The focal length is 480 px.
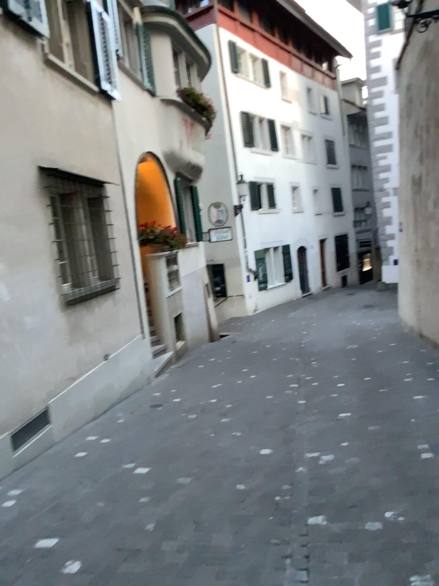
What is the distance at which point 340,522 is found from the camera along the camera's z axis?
9.24 feet

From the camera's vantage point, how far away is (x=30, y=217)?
186 inches

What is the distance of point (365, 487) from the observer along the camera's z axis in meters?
3.23

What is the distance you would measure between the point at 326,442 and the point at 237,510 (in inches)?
56.3

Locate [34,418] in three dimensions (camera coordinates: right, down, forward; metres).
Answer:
(-1.75, 1.26, 4.59)

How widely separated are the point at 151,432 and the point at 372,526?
267 centimetres

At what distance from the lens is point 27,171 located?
15.4 ft

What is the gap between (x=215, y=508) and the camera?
3131 millimetres

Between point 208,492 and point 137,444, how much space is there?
4.44ft

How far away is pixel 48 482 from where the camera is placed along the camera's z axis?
3727mm

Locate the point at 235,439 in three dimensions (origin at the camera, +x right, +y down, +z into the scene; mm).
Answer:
(160, 1436, 4547)

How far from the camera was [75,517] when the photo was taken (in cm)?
311

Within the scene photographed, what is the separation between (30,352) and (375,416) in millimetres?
3380

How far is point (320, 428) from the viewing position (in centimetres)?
466

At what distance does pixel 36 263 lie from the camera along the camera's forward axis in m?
4.80

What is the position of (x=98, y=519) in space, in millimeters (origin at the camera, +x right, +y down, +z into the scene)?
(-759, 1470, 3055)
